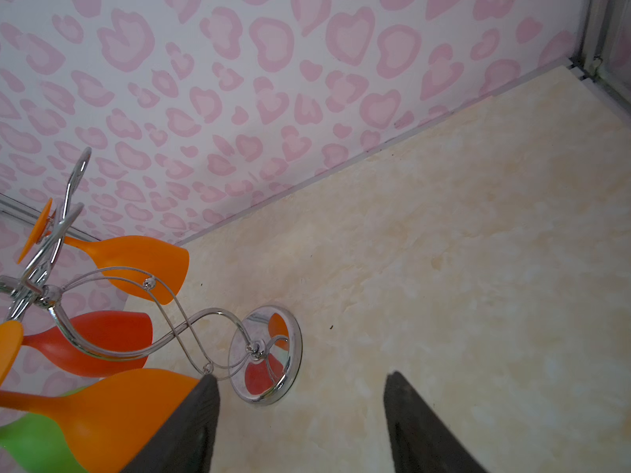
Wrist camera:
[request] Give me the depth of pixel (284, 24). Roughly is fine.
[reply] approximately 393 mm
[request] Depth estimate for pixel (289, 265), please. Roughly is fine.
[reply] approximately 511 mm
[request] Between pixel (175, 33) and pixel (481, 289), which is nearer the lens?
[reply] pixel (481, 289)
[request] Report the depth difference of pixel (180, 213) with respect to pixel (434, 117). Roughly is fine.
[reply] approximately 192 mm
[request] Please tell me the depth of pixel (15, 84) as seen from the camera. Roughly is fine.
[reply] approximately 436 mm
[request] How long would a straight line from pixel (289, 265) to pixel (284, 24) be? Roughly is fine.
[reply] approximately 369 mm
[request] How far is pixel (434, 117) from pixel (180, 213)? Roughly is fine.
[reply] approximately 647 mm
